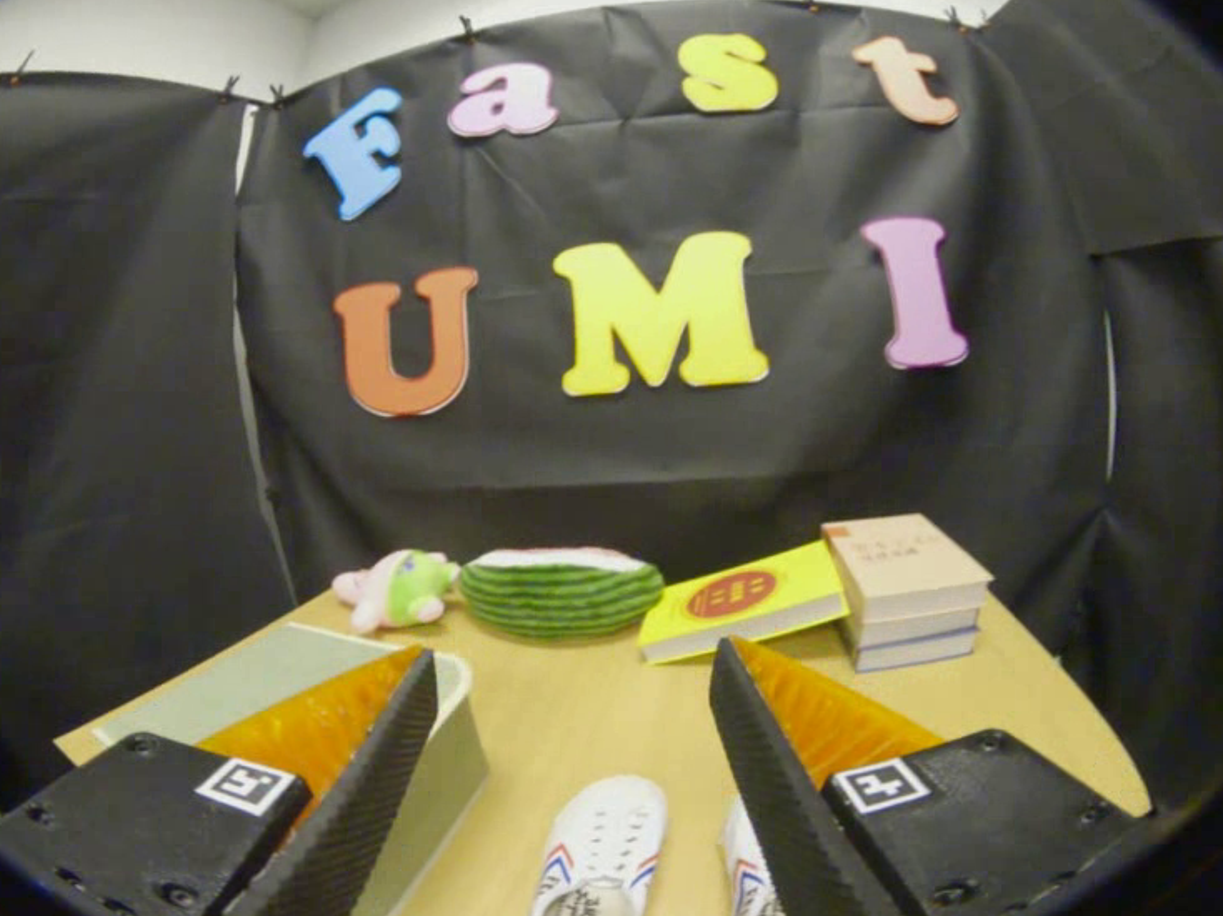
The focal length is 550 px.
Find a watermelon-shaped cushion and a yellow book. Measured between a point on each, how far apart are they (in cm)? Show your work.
Watermelon-shaped cushion: pixel (562, 593), depth ≈ 71.5 cm
Yellow book: pixel (742, 602), depth ≈ 66.3 cm
Offset in the image plane ≈ 23.4 cm
Depth offset = 71.5 − 66.3 = 5.2 cm
Straight-line distance = √(offset in the image plane² + depth offset²) = √(23.4² + 5.2²) = 24.0 cm
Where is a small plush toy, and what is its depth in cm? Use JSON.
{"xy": [397, 590], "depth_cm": 79.4}
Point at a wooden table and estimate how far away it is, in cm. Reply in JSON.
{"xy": [595, 713], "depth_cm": 55.9}
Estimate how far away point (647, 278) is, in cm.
94.4
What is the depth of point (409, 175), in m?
1.025
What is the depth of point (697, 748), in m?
0.473
